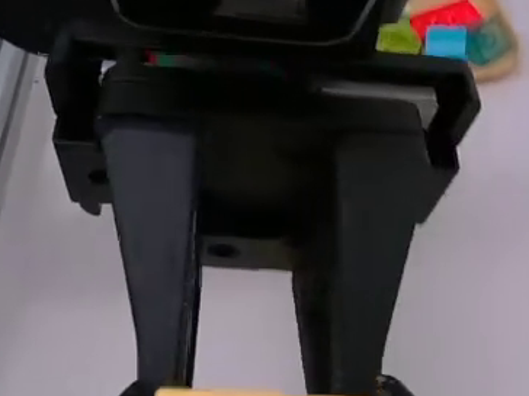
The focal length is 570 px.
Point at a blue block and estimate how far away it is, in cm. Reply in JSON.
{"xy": [448, 41], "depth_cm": 46.9}
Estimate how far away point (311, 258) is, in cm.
14.9
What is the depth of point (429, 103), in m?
0.143
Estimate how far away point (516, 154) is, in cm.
42.9
